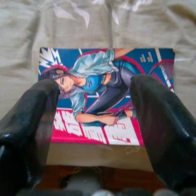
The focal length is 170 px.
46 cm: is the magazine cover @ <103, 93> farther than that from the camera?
nope
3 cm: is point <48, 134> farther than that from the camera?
yep
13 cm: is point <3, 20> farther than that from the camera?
yep
